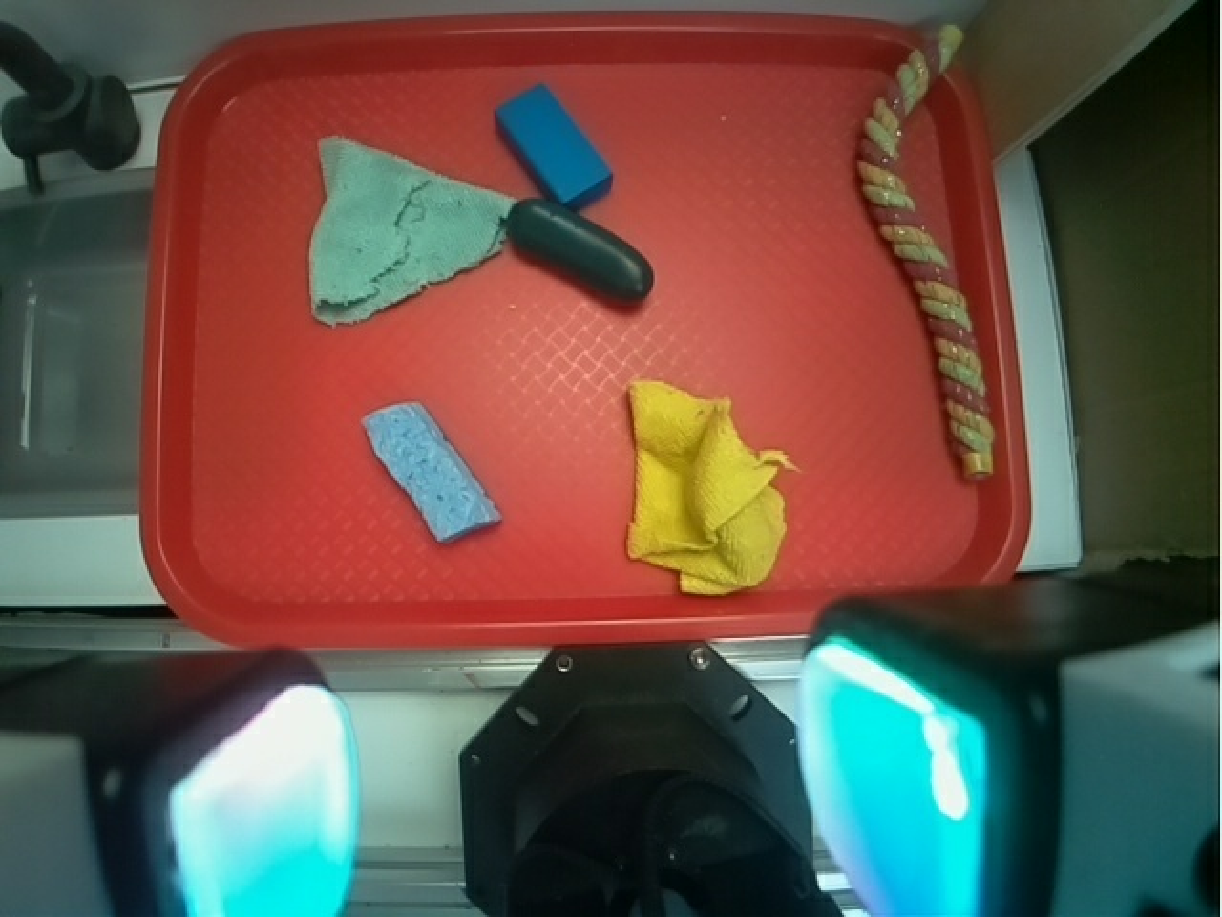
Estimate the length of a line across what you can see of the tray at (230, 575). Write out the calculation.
Actual size ≈ 41.5 cm
Opposite edges: (145, 339), (1010, 320)
Size in the image = √((1010 − 145)² + (339 − 320)²) = 865 px
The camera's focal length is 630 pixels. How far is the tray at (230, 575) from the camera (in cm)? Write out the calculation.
Depth = focal length × actual size / size in the image = 630 × 41.5 / 865 = 30.2 cm
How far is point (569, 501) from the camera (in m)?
0.297
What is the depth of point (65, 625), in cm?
28.7
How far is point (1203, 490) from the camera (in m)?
0.238
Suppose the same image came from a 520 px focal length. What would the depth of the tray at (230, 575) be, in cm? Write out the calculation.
Depth = focal length × actual size / size in the image = 520 × 41.5 / 865 = 24.9 cm
